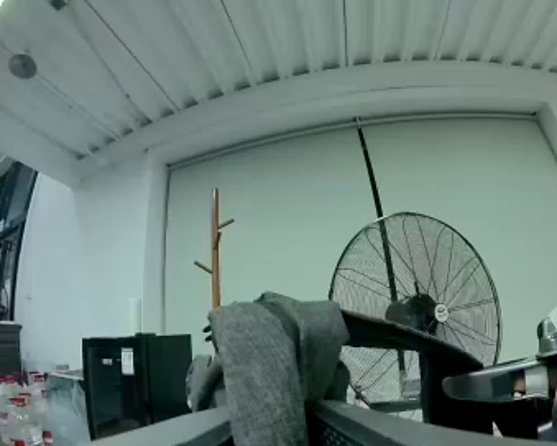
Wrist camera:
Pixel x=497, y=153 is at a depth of 1.64 meters.
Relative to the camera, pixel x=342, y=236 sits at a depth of 1.68 meters.
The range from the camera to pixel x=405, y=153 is 1.81 meters.
